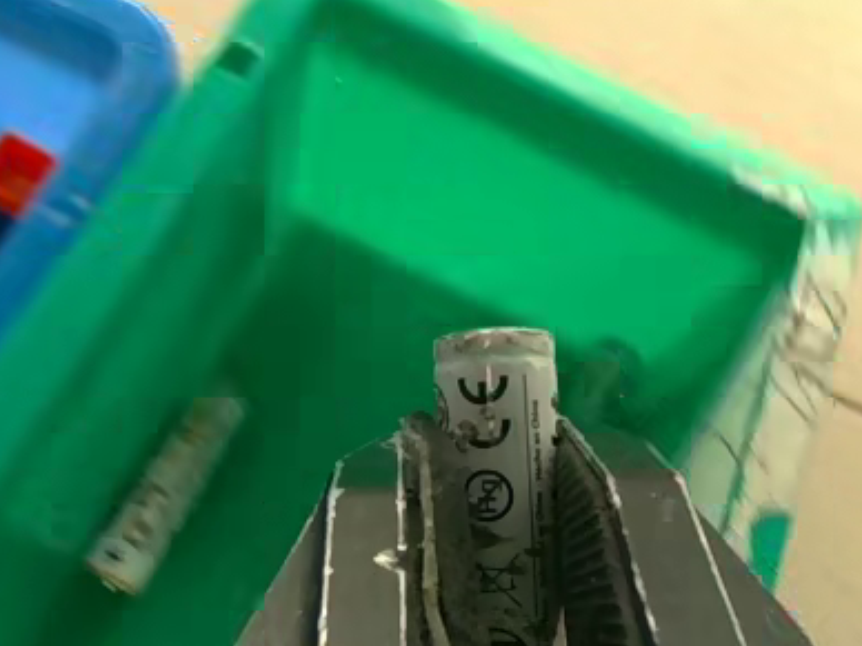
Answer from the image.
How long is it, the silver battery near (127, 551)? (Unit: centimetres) Around 4.7 centimetres
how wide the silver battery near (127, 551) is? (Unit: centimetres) Around 1.2 centimetres
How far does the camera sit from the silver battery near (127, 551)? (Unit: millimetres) Around 179 millimetres
